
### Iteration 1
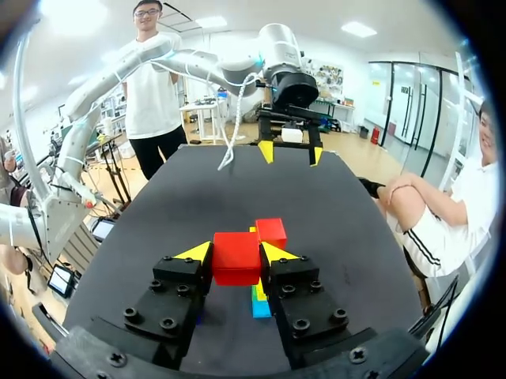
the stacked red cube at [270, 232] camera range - 16.8 centimetres

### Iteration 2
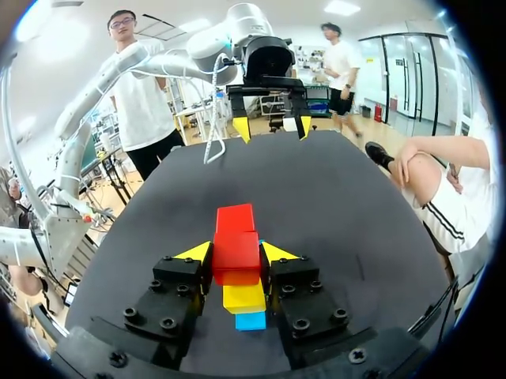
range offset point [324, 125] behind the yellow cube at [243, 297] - 285.6 centimetres
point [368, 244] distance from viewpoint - 18.7 centimetres

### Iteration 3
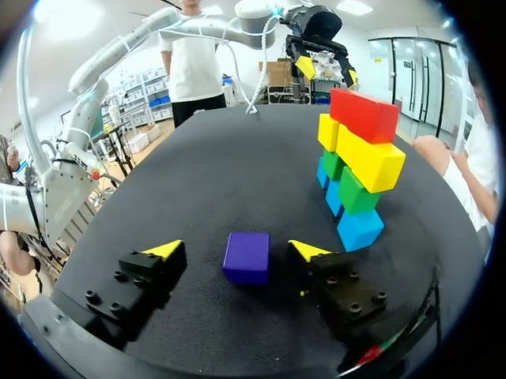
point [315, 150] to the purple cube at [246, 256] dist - 22.9 centimetres
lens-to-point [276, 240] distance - 14.2 centimetres
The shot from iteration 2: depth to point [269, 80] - 24.0 centimetres

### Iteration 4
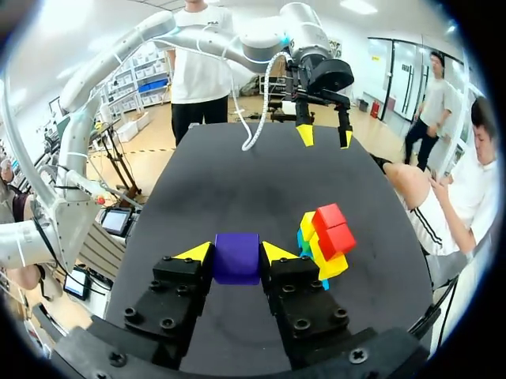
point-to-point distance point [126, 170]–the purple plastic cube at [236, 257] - 156.2 centimetres
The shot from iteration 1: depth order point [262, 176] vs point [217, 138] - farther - Point [217, 138]
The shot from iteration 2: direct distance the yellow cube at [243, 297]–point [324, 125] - 353.9 centimetres
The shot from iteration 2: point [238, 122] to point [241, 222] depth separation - 11.3 centimetres
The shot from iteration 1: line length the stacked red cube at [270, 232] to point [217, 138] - 281.4 centimetres
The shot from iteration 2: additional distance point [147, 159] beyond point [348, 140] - 38.4 centimetres
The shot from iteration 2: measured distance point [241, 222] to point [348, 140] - 54.4 centimetres
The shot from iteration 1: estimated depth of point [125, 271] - 21.7 centimetres
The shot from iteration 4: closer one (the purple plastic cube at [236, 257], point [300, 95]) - The purple plastic cube at [236, 257]
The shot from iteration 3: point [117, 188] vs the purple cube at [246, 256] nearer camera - The purple cube at [246, 256]
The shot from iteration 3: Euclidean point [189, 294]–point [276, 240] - 8.9 centimetres
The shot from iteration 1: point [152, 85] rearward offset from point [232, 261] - 56.7 centimetres
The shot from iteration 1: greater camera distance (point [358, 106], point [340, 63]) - Point [358, 106]
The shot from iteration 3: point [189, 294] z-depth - 10.6 centimetres
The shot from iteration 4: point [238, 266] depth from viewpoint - 9.3 centimetres
